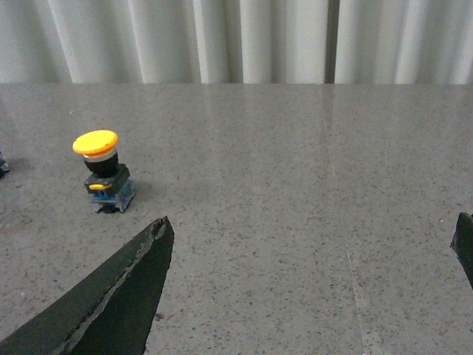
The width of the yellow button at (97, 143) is 4 cm.
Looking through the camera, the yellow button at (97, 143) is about 32 cm away.
